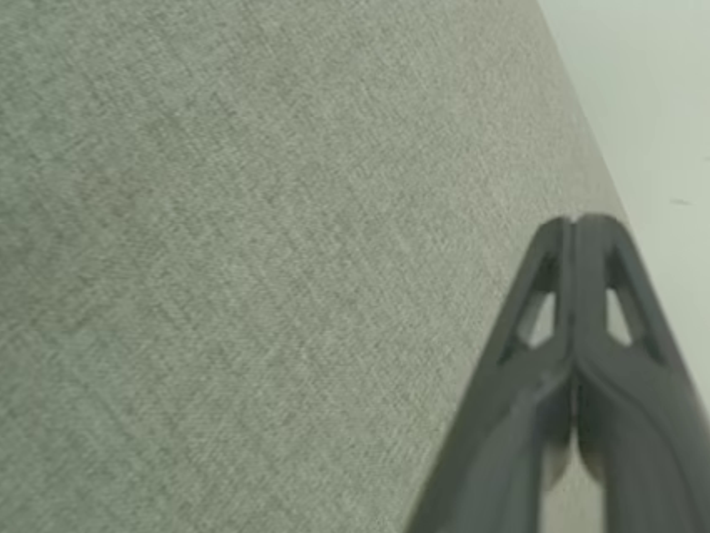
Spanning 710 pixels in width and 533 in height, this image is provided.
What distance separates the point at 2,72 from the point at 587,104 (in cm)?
54.0

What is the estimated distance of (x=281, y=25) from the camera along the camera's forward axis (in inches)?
8.72

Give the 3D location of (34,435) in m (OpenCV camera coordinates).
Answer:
(-0.053, 0.028, 0.160)

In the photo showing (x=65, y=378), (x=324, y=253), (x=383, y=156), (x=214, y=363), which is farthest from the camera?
(x=383, y=156)

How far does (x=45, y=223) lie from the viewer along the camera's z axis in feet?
0.542

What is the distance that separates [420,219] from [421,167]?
0.018 m

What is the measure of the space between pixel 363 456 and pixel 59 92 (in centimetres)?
11.2

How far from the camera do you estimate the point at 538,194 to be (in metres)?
0.342

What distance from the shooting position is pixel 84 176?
6.75 inches

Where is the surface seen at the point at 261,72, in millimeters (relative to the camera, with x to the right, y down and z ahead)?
(-23, -49, 213)

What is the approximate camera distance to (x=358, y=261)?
0.229 m

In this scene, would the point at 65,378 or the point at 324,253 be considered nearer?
the point at 65,378

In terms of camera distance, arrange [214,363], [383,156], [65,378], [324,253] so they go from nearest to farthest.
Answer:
[65,378] → [214,363] → [324,253] → [383,156]

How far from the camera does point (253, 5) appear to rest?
21.5 centimetres

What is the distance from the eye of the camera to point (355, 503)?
0.704 ft

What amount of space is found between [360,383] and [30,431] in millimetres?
84

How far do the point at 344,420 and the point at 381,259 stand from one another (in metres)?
0.046

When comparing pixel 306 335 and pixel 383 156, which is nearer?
pixel 306 335

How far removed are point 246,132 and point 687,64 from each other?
19.06 inches

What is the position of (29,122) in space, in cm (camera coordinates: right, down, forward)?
(-5.8, -2.7, 16.4)

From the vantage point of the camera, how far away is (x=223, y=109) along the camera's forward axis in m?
0.200

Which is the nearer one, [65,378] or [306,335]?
[65,378]

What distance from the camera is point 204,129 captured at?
0.642 ft
